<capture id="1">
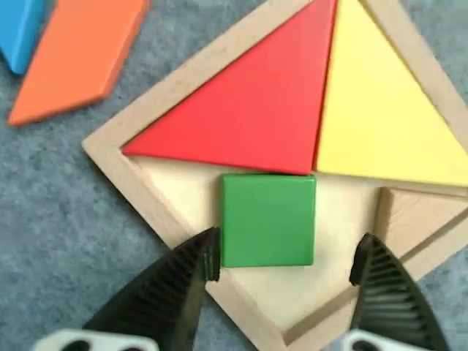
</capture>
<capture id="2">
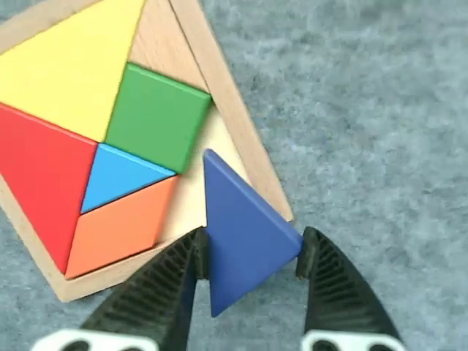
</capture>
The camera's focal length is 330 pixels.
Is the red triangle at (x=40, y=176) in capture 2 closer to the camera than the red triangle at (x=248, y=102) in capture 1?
No
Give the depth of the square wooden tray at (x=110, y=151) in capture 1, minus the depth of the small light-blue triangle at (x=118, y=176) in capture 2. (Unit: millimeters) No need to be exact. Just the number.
-25
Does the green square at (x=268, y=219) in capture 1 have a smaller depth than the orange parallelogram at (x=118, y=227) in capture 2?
Yes
